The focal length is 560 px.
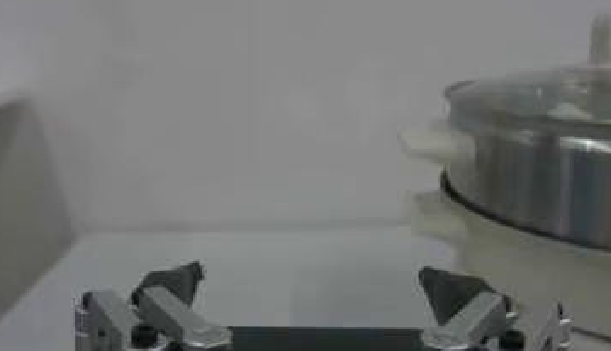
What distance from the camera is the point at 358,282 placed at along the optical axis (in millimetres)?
614

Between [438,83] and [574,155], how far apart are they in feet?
1.347

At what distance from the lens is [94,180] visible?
772mm

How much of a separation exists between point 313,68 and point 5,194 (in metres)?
0.470

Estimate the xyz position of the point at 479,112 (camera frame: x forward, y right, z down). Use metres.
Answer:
(0.390, 0.121, -0.044)

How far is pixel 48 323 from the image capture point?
56.1cm

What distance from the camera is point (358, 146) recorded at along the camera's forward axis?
0.752m

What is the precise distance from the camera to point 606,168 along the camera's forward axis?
322 millimetres

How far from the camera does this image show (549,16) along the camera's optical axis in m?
0.705

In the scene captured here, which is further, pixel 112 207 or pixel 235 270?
pixel 112 207

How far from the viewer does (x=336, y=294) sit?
0.593 m

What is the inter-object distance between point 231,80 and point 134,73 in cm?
13.0

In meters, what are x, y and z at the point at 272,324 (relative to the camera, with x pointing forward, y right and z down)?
(0.561, -0.033, 0.146)

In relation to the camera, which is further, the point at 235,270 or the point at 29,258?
the point at 29,258

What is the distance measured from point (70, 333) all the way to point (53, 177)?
11.86 inches

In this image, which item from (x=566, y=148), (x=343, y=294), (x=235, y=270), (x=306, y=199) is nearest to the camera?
(x=566, y=148)

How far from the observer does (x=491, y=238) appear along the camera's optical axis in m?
0.390

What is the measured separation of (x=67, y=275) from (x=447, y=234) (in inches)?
17.82

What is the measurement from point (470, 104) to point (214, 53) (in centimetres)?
40.8

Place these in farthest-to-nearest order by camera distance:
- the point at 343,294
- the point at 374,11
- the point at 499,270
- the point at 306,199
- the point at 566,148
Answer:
1. the point at 306,199
2. the point at 374,11
3. the point at 343,294
4. the point at 499,270
5. the point at 566,148

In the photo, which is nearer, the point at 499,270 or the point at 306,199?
the point at 499,270

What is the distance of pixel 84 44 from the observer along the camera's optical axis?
720 millimetres

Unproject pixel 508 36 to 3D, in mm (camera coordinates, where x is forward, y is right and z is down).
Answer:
(712, 260, -179)
